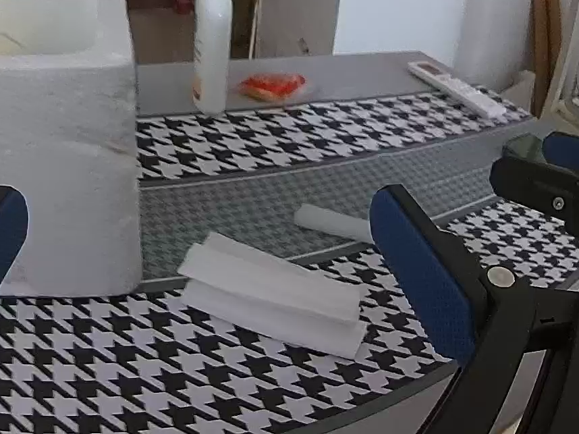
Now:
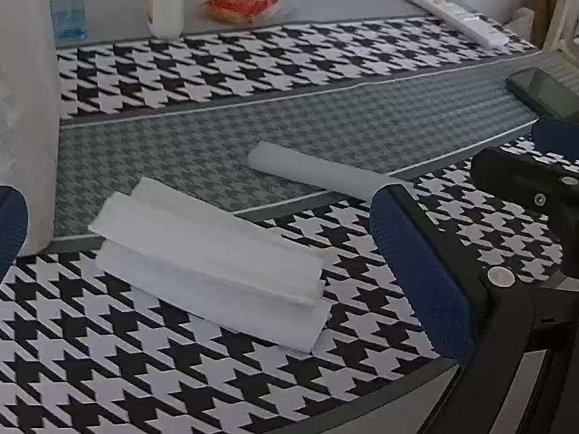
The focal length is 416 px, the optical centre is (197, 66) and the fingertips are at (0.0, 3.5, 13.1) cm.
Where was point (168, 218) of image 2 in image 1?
[239, 262]
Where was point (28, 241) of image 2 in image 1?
[123, 282]
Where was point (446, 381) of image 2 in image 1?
[447, 382]
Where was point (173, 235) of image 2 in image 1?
[245, 274]
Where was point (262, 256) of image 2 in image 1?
[314, 289]
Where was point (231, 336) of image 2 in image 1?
[293, 349]
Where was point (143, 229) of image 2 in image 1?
[221, 271]
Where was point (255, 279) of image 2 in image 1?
[311, 304]
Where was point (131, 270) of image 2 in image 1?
[214, 302]
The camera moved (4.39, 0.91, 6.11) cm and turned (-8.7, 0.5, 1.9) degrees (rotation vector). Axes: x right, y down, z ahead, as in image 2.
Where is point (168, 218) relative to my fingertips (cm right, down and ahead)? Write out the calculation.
Same point in image 1: (239, 262)
Lens distortion: too large to triangulate
Depth ≈ 20.4 cm
Right of the camera ≈ -1.5 cm
Down from the camera ≈ 7.8 cm
From the fingertips = (right, down, depth) - fingertips = (-1.5, 7.8, 20.4) - (0.0, 3.5, 13.1) = (-1.5, 4.3, 7.3) cm
Between the fingers? no
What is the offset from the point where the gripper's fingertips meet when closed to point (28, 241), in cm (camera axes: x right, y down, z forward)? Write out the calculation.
Same point in image 1: (123, 282)
Lens distortion: too large to triangulate
Depth ≈ 18.8 cm
Right of the camera ≈ -8.7 cm
Down from the camera ≈ 9.0 cm
From the fingertips = (right, down, depth) - fingertips = (-8.7, 9.0, 18.8) - (0.0, 3.5, 13.1) = (-8.7, 5.5, 5.7) cm
Between the fingers? no
